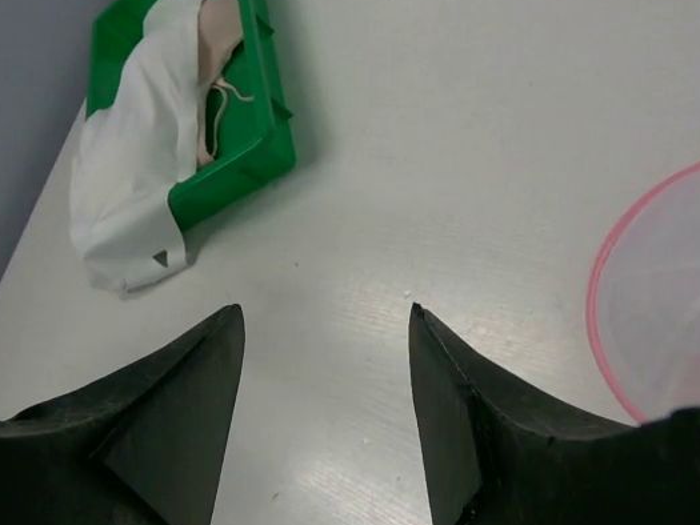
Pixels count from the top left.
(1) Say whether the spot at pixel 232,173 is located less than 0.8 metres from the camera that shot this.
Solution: yes
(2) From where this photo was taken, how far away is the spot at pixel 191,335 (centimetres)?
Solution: Somewhere near 11.8 centimetres.
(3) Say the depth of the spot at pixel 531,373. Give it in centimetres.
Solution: 31.8 centimetres.
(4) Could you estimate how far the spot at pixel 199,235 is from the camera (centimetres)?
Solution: About 52.1 centimetres from the camera.
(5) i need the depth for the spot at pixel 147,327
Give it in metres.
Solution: Approximately 0.518 metres.
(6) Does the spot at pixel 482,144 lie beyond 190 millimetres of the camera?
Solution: yes
